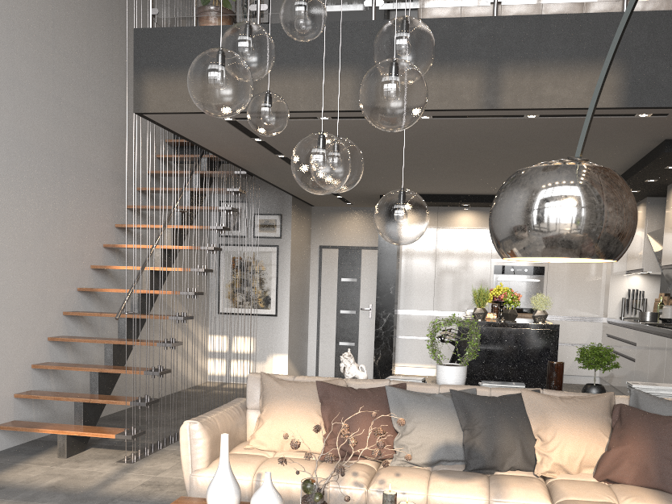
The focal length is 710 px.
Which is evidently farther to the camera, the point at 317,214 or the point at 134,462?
the point at 317,214

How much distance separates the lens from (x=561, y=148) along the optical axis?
6149mm

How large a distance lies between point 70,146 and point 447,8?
12.0 ft

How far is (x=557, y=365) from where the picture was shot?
183 inches

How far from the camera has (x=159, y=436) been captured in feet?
20.7

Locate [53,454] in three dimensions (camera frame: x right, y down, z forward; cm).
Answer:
(-227, 162, 553)

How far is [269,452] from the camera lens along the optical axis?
4249mm

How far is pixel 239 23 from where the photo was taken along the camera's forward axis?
2897 millimetres

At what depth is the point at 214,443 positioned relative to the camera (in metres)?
4.05

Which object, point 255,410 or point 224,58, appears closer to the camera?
point 224,58

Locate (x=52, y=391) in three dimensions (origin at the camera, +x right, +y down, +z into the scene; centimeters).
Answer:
(-257, 126, 633)

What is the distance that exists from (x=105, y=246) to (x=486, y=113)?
4125 millimetres

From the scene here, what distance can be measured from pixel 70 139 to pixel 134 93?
5.31 ft

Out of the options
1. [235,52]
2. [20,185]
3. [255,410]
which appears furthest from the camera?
[20,185]

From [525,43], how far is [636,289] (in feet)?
16.3

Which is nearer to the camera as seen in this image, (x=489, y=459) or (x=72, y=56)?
(x=489, y=459)

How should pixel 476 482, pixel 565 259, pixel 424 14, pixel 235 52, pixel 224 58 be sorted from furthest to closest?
pixel 424 14, pixel 476 482, pixel 235 52, pixel 224 58, pixel 565 259

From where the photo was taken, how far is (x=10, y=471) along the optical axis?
4998mm

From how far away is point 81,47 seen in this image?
22.9 feet

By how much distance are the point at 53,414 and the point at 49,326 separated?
0.81 metres

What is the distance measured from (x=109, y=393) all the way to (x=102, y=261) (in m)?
1.67

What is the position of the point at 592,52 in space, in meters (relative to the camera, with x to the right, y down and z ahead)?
(1.68, -1.29, 4.84)

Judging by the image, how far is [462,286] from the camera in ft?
31.4
